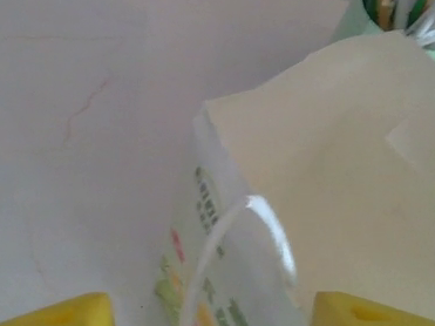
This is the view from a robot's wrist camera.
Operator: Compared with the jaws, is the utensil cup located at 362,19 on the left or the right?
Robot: right
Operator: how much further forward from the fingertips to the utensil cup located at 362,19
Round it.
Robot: Close to 0.33 meters.
